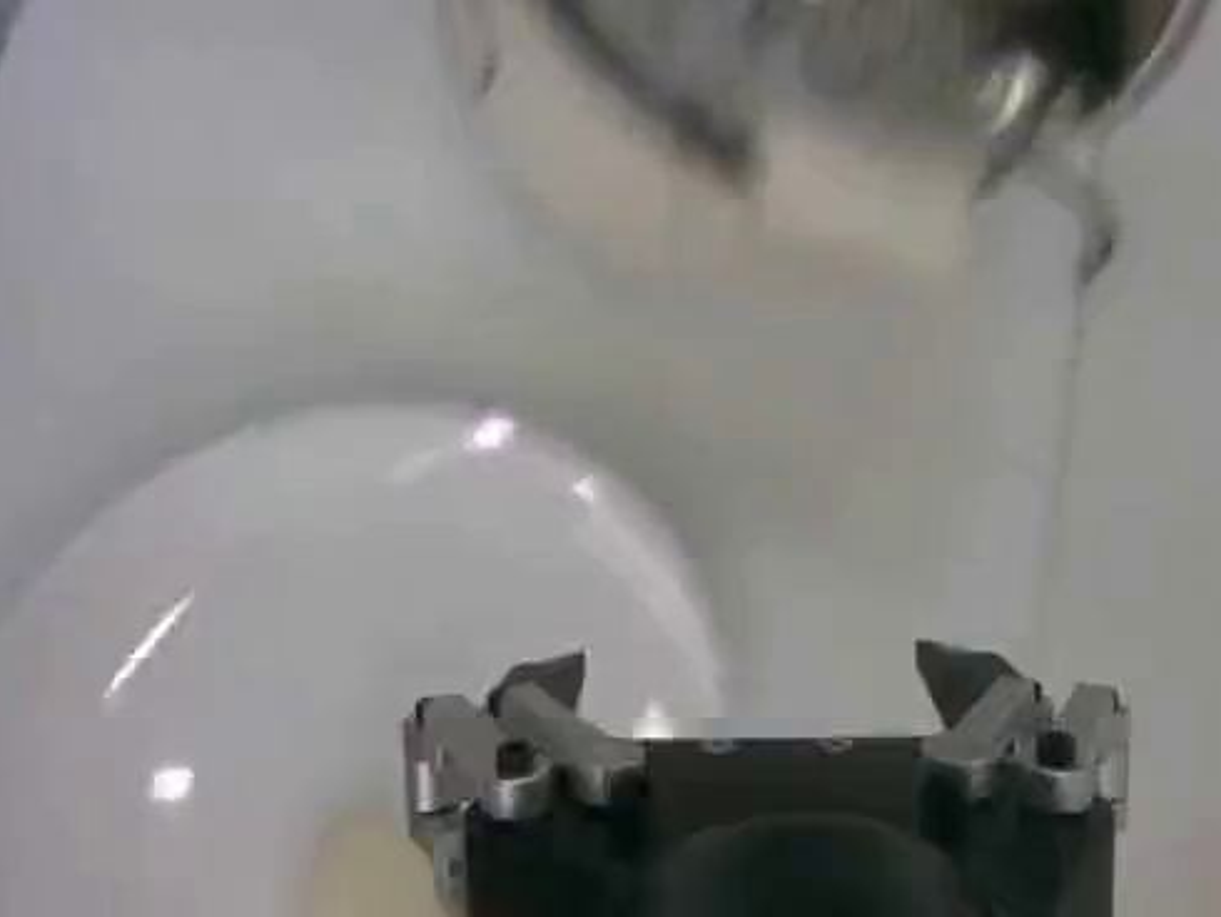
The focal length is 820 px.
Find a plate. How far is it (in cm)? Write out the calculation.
Position in the image: (292, 649)
Endpoints: (186, 459), (353, 805)
Span in the image = √((353 - 186)² + (805 - 459)²) = 384 px
Real span ≈ 16.4 cm
Depth = focal length × real span / span in the image = 820 × 16.4 / 384 = 35.0 cm
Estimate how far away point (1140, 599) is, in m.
0.476
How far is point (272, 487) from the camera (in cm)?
34.7
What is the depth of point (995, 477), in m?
0.521
